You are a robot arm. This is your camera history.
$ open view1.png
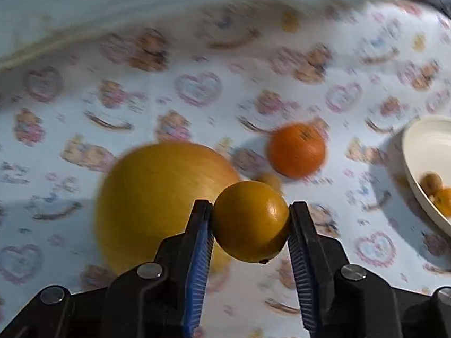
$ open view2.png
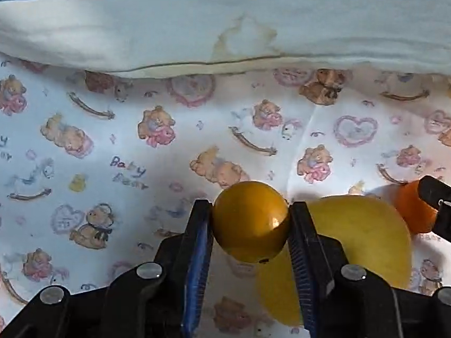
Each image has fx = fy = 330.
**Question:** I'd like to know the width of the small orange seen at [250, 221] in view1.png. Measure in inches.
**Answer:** Probably around 1.0 inches.

